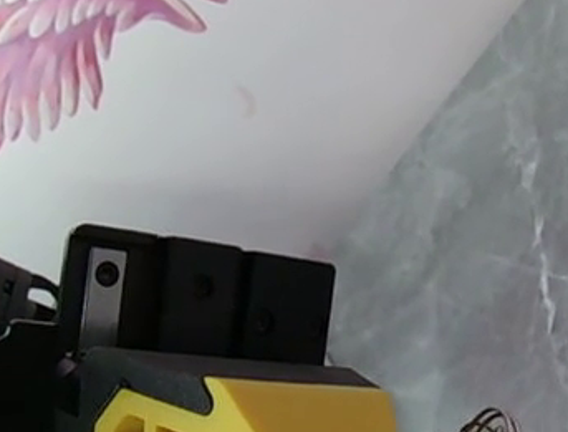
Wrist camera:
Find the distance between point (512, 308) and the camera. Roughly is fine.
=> 50 centimetres, roughly.
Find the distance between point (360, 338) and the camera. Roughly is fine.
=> 62 centimetres, roughly.
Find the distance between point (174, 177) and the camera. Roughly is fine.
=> 71 centimetres, roughly.
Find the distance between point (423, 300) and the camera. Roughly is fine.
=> 58 centimetres, roughly.
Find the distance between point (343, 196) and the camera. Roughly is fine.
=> 76 centimetres, roughly.
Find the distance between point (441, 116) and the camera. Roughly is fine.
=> 69 centimetres, roughly.
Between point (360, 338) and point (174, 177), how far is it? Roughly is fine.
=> It comes to 25 centimetres.
